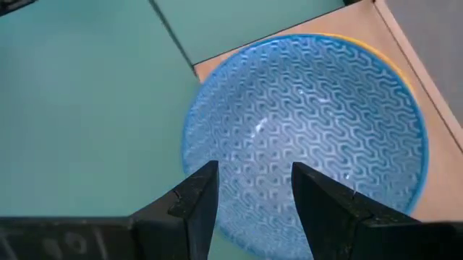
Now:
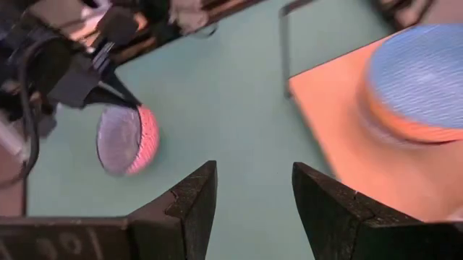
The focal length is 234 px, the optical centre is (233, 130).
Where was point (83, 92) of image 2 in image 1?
moved
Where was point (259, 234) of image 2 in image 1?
out of view
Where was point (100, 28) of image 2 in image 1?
moved
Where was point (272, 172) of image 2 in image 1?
hidden
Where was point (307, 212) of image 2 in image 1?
on the gripper
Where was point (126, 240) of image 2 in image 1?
on the gripper
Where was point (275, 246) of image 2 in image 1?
out of view
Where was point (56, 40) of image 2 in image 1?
moved
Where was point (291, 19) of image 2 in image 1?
out of view
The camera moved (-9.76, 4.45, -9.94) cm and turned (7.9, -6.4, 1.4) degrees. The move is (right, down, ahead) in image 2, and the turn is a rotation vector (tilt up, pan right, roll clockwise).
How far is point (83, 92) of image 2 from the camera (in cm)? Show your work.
In image 1: it moved, so can't triangulate
Depth ≈ 24.5 cm
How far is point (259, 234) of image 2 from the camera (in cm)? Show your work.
In image 1: out of view, so can't triangulate
Depth ≈ 33.5 cm
